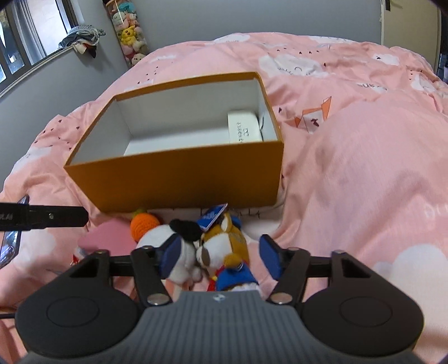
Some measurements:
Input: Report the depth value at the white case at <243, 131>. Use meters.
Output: 0.358 meters
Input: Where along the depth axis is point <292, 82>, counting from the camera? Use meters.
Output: 0.418 meters
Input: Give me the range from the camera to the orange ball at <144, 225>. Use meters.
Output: 0.258 meters
